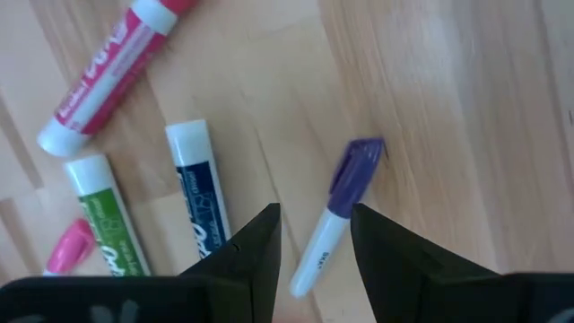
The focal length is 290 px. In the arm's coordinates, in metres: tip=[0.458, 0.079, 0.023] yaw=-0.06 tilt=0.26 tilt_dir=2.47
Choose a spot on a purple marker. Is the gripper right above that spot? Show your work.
Purple marker: at (334, 213)
Where the gripper would land: (323, 189)
Offset right in the picture ≈ 0.006 m
Offset up in the picture ≈ -0.008 m
Picture right, in the arm's axes = (cos(yaw), sin(yaw)) = (cos(-0.06), sin(-0.06)) = (0.998, -0.060)
Picture up, in the arm's axes = (-sin(yaw), cos(yaw)) = (0.060, 0.998)
Move = offset right · picture right + offset up · picture up = 0.006 · (0.998, -0.060) + (-0.008) · (0.060, 0.998) = (0.006, -0.008) m
Target = tip + move = (0.458, 0.079) + (0.006, -0.008) = (0.464, 0.071) m
Length of the move = √(0.006² + (-0.008)²) = 0.010 m
Lined up (within 0.02 m)? 0.010 < 0.02, so yes
